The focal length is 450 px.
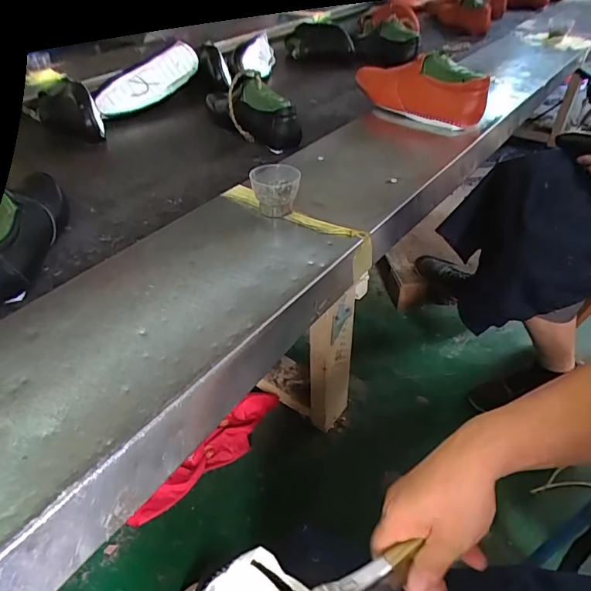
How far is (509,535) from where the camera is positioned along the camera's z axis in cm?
91.2

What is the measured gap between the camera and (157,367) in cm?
40.9

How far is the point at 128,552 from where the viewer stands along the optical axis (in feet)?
3.085

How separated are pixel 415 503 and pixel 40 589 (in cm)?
26.9

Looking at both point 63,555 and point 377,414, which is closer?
point 63,555

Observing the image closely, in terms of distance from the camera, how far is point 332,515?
1.023m

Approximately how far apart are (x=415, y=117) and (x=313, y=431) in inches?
29.42

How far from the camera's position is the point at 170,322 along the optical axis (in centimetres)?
45.1

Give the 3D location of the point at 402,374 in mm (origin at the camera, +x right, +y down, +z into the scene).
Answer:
(298, 220, 1252)

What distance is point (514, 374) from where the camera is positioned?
118.8 centimetres

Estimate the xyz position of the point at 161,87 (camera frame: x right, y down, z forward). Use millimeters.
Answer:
(-305, -473, 1022)

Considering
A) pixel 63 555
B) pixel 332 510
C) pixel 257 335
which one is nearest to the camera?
pixel 63 555

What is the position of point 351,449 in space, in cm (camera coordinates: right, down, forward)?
(13.8, 38.1, 111.1)

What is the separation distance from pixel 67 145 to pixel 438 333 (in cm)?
110.7

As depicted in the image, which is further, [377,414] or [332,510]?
[377,414]

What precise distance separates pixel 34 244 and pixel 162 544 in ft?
2.286

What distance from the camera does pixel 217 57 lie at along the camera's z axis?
1.057 m

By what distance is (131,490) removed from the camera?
13.45 inches

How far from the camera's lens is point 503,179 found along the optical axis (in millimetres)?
1047

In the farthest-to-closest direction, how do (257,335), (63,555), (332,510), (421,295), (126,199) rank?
1. (421,295)
2. (332,510)
3. (126,199)
4. (257,335)
5. (63,555)

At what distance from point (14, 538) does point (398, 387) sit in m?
1.044

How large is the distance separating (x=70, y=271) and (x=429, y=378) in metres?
0.959
